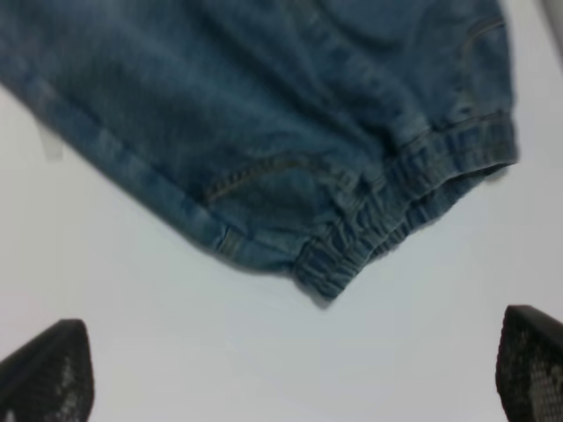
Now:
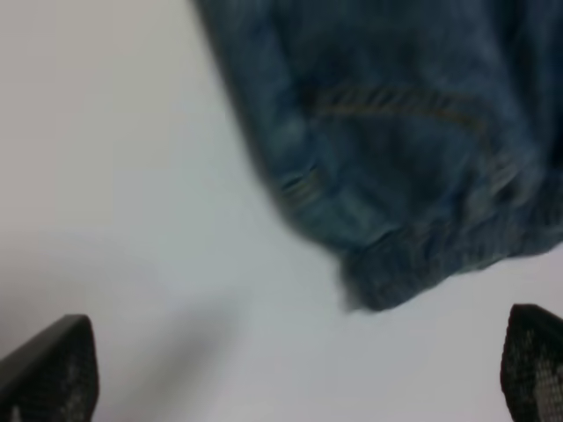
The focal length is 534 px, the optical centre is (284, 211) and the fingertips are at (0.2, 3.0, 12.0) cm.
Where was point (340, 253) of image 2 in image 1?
[284, 271]
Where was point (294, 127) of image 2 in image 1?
[201, 214]
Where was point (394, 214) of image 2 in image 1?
[300, 232]
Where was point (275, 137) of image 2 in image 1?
[194, 224]
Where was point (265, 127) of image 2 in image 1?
[184, 221]
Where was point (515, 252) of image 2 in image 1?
[416, 219]
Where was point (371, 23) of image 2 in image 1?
[202, 147]
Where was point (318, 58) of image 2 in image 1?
[190, 175]
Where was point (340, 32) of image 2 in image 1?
[192, 158]
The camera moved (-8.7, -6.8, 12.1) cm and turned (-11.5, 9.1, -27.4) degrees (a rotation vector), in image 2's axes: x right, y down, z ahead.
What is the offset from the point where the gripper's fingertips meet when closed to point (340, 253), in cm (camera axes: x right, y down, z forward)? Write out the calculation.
Same point in image 1: (284, 271)
Lens distortion: small
Without the rotation = (284, 271) rotated by (11.5, -9.1, 27.4) degrees = (199, 140)
Disparity in x = 199 - 340 = -141 px
Pixels from centre = 199 - 284 = -85 px
Depth = (focal length * move right - pixels from centre * move ahead) / disparity = (534 * (-8.7) - (-85) * 12.1) / (-141) = (-4645.8 - (-1028.5)) / (-141) = -3617.3 / (-141) = 25.7 cm
Right of the camera = (x - centre x) * depth / focal length = (340 - 284) * 25.7 / 534 = 2.7 cm
Down from the camera = (y - centre y) * depth / focal length = (253 - 211) * 25.7 / 534 = 2.0 cm
Offset = (right, down, depth) - fingertips = (2.7, 2.0, 25.7) - (0.2, 3.0, 12.0) = (2.5, -1.0, 13.7) cm
Between the fingers? no
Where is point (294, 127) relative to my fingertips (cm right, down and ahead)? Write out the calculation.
Same point in image 1: (201, 214)
Lens distortion: small
Without the rotation = (201, 214) rotated by (11.5, -9.1, 27.4) degrees = (146, 45)
Disparity in x = 146 - 294 = -148 px
Pixels from centre = 146 - 284 = -138 px
Depth = (focal length * move right - pixels from centre * move ahead) / disparity = (534 * (-8.7) - (-138) * 12.1) / (-148) = (-4645.8 - (-1669.8)) / (-148) = -2976 / (-148) = 20.1 cm
Right of the camera = (x - centre x) * depth / focal length = (294 - 284) * 20.1 / 534 = 0.4 cm
Down from the camera = (y - centre y) * depth / focal length = (127 - 211) * 20.1 / 534 = -3.2 cm
Offset = (right, down, depth) - fingertips = (0.4, -3.2, 20.1) - (0.2, 3.0, 12.0) = (0.2, -6.2, 8.1) cm
Between the fingers? no
